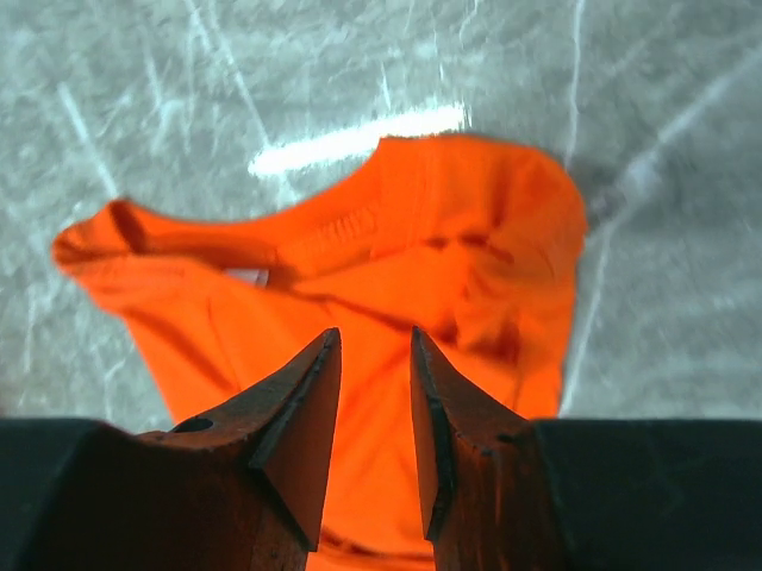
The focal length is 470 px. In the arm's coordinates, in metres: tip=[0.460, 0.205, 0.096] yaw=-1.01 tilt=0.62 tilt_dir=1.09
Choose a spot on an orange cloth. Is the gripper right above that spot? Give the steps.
Orange cloth: at (450, 237)
Where the gripper would land: (428, 280)
Offset right in the picture ~ 0.009 m
Offset up in the picture ~ 0.020 m
Picture right, in the arm's axes = (cos(yaw), sin(yaw)) = (cos(-1.01), sin(-1.01)) = (0.532, -0.847)
Picture up, in the arm's axes = (-sin(yaw), cos(yaw)) = (0.847, 0.532)
Move = offset right * picture right + offset up * picture up = 0.009 * (0.532, -0.847) + 0.020 * (0.847, 0.532) = (0.022, 0.003) m
Target = tip + move = (0.460, 0.205) + (0.022, 0.003) = (0.482, 0.208) m
Distance to move = sqrt(0.022**2 + 0.003**2) = 0.022 m
Lined up (within 0.02 m)? 0.022 >= 0.02, so no
